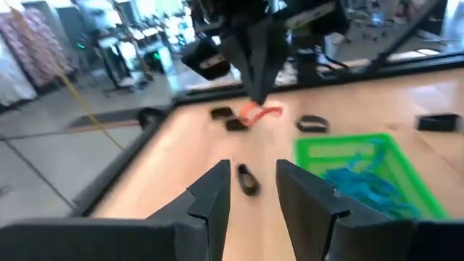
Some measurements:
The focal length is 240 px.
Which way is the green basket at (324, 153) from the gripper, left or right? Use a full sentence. To bring the tool in line with the green basket, nudge it right.
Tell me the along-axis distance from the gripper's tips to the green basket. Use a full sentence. In the gripper's forward direction, the gap from the tips to the green basket measures 18.3 cm.
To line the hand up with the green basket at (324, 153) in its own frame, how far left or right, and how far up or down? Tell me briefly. The gripper should go 10.7 cm right and 7.4 cm down.
